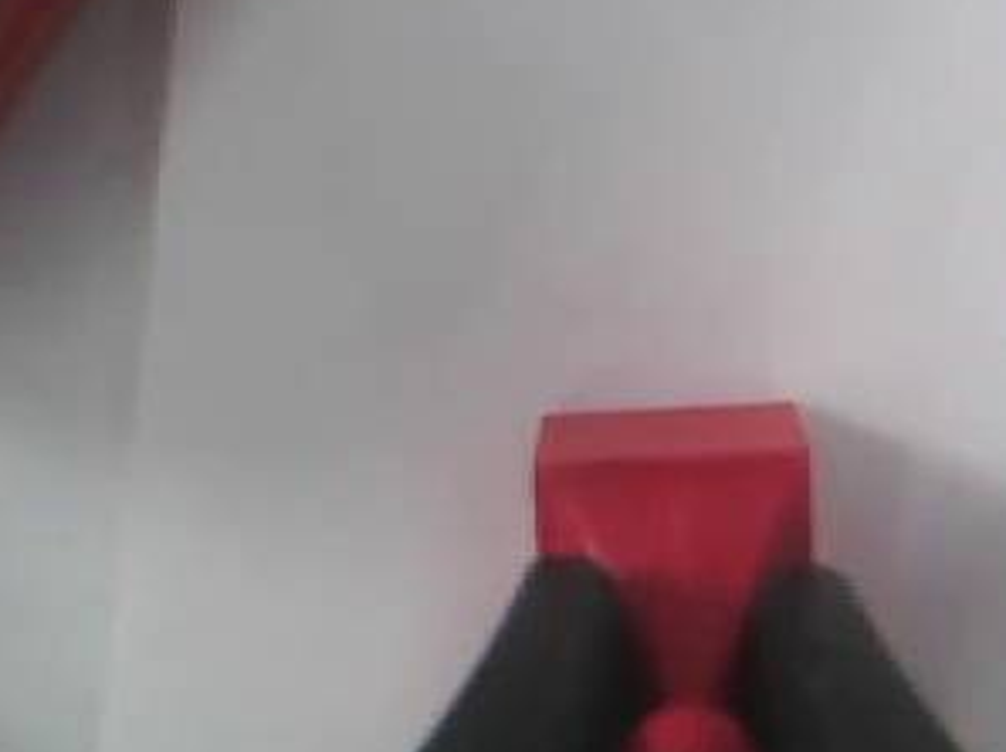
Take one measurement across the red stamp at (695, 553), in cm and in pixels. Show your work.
Physical size ~ 1.9 cm
Edges: (540, 553), (807, 553)
Size in the image = 807 - 540 = 267 px
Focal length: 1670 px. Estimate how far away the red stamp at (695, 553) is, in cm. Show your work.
Distance = focal length * physical size / size in the image = 1670 * 1.9 / 267 = 11.9 cm
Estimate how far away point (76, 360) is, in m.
0.130
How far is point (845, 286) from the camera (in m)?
0.130
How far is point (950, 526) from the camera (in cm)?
13.3
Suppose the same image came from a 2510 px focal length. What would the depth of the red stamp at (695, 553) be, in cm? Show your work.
Distance = focal length * physical size / size in the image = 2510 * 1.9 / 267 = 17.9 cm
